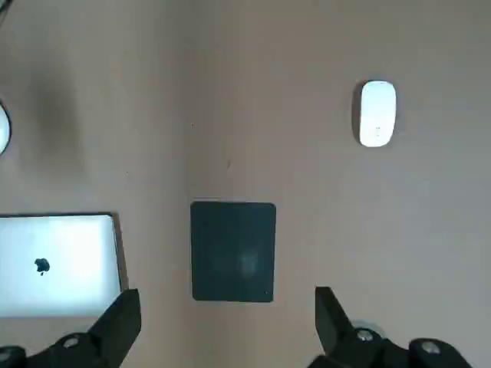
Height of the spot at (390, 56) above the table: 0.0 cm
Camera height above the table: 55.0 cm
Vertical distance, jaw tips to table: 40.7 cm
